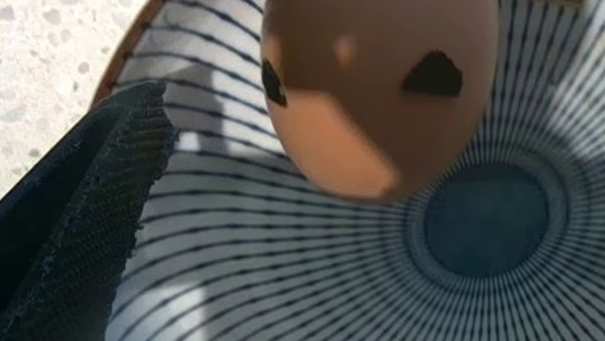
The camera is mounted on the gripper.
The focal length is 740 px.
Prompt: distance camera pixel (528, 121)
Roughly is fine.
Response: 17 cm

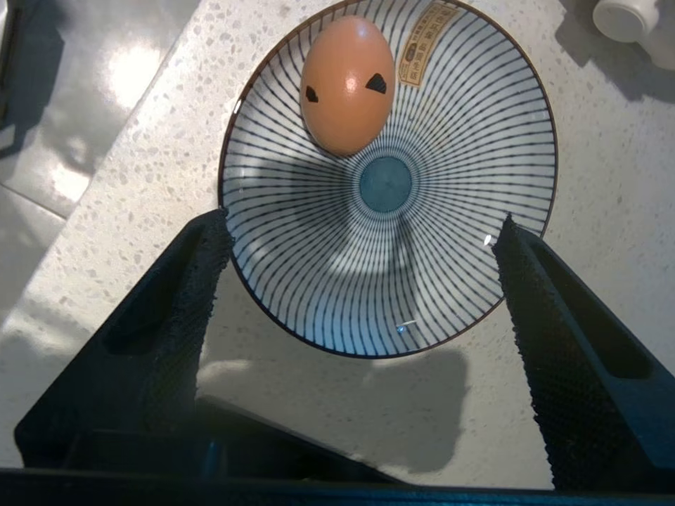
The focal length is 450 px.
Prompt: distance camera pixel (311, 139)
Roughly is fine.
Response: 23 cm

